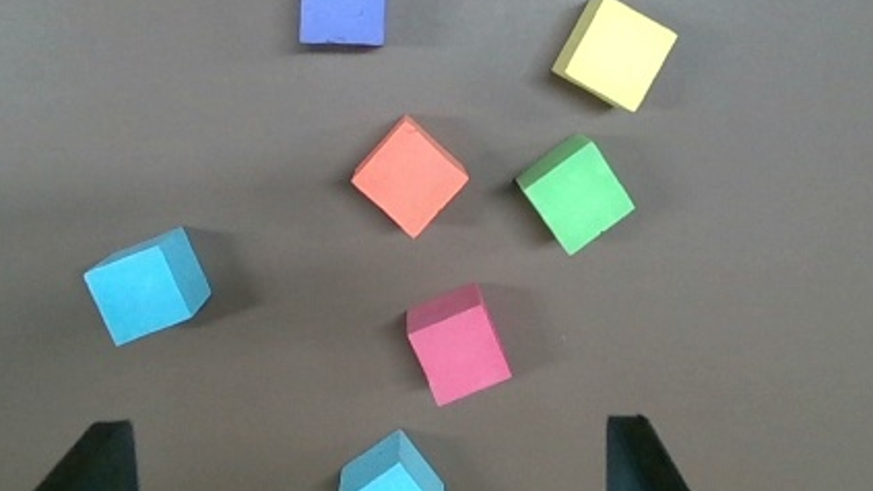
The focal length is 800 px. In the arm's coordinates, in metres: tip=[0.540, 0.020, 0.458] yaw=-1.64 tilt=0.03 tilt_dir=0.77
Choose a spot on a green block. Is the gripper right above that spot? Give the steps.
Green block: at (574, 190)
Spot straight below the gripper: (417, 167)
Error right in the image ≈ 0.110 m
Error up in the image ≈ -0.018 m
Image right, in the arm's axes = (cos(yaw), sin(yaw)) = (cos(-1.64), sin(-1.64)) = (-0.069, -0.998)
Image up, in the arm's axes = (-sin(yaw), cos(yaw)) = (0.998, -0.069)
Move = error right × image right + error up × image up = 0.110 × (-0.069, -0.998) + (-0.018) × (0.998, -0.069) = (-0.026, -0.109) m
New position = tip + move = (0.540, 0.020) + (-0.026, -0.109) = (0.514, -0.089) m
Distance to move = √((-0.026)² + (-0.109)²) = 0.112 m
Lined up (within 0.02 m)? 0.112 ≥ 0.02, so no
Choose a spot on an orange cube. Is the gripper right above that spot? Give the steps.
Orange cube: at (409, 176)
Spot straight below the gripper: (417, 167)
Error right in the image ≈ -0.006 m
Error up in the image ≈ -0.006 m
Image right, in the arm's axes = (cos(yaw), sin(yaw)) = (cos(-1.64), sin(-1.64)) = (-0.069, -0.998)
Image up, in the arm's axes = (-sin(yaw), cos(yaw)) = (0.998, -0.069)
Move = error right × image right + error up × image up = -0.006 × (-0.069, -0.998) + (-0.006) × (0.998, -0.069) = (-0.006, 0.006) m
New position = tip + move = (0.540, 0.020) + (-0.006, 0.006) = (0.534, 0.026) m
Distance to move = √((-0.006)² + 0.006²) = 0.008 m
Lined up (within 0.02 m)? 0.008 < 0.02, so yes
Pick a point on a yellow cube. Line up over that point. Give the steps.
Yellow cube: at (616, 50)
Spot straight below the gripper: (417, 167)
Error right in the image ≈ 0.139 m
Error up in the image ≈ 0.080 m
Image right, in the arm's axes = (cos(yaw), sin(yaw)) = (cos(-1.64), sin(-1.64)) = (-0.069, -0.998)
Image up, in the arm's axes = (-sin(yaw), cos(yaw)) = (0.998, -0.069)
Move = error right × image right + error up × image up = 0.139 × (-0.069, -0.998) + 0.080 × (0.998, -0.069) = (0.070, -0.144) m
New position = tip + move = (0.540, 0.020) + (0.070, -0.144) = (0.610, -0.124) m
Distance to move = √(0.070² + (-0.144)²) = 0.160 m
Lined up already (within 0.02 m)? 0.160 ≥ 0.02, so no
